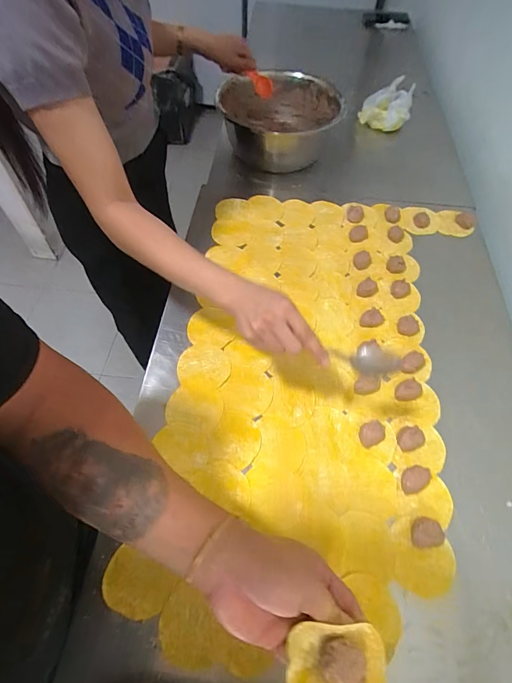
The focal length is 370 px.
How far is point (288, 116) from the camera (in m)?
0.824
